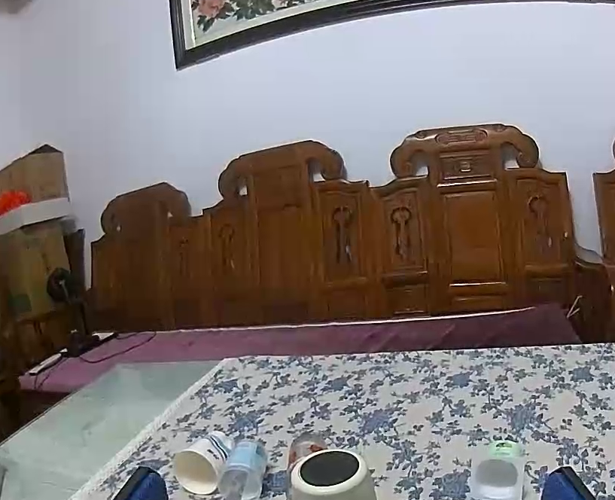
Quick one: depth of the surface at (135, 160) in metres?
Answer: 2.11 m.
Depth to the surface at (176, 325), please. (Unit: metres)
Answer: 1.98 m.
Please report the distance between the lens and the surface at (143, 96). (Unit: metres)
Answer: 2.04 m.
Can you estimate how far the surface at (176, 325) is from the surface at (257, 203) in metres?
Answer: 0.65 m.
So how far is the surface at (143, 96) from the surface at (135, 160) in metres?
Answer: 0.31 m.
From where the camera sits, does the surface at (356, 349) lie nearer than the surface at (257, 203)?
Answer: Yes.
